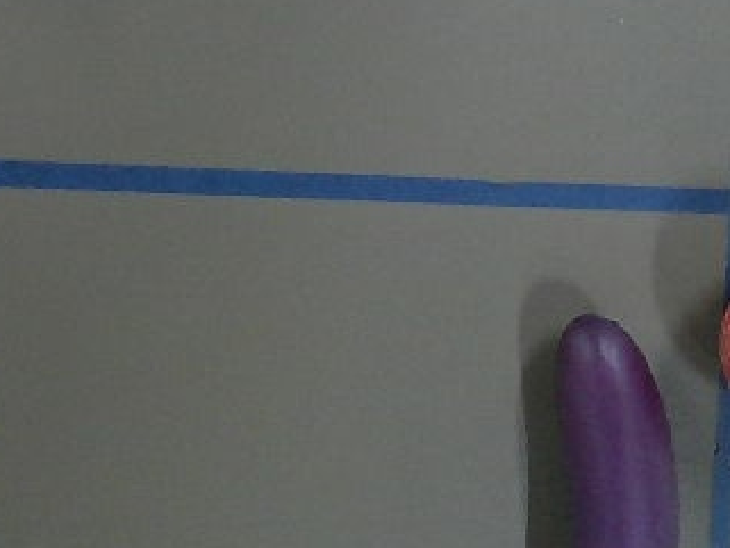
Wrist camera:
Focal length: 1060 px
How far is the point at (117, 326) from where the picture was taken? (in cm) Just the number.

39.4

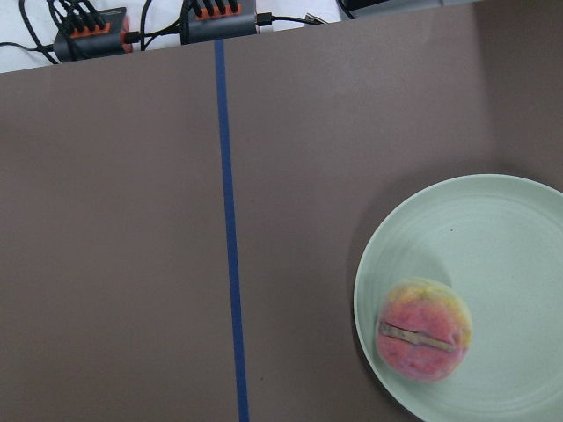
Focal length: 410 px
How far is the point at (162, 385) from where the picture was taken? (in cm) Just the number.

40.5

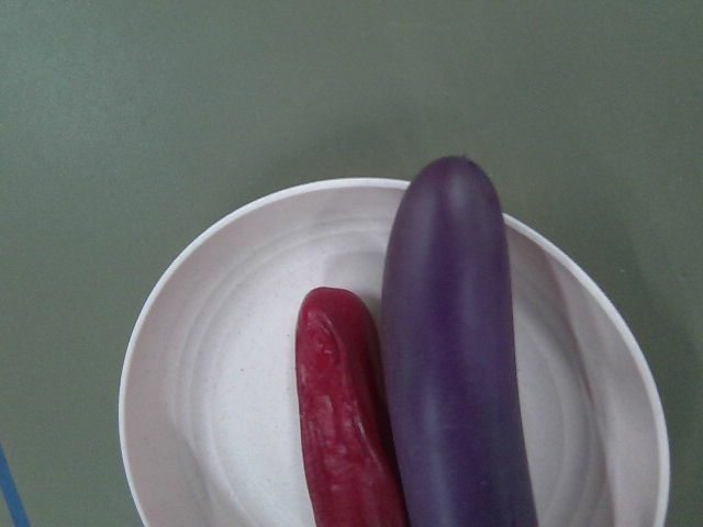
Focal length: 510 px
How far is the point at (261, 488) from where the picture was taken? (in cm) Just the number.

22.4

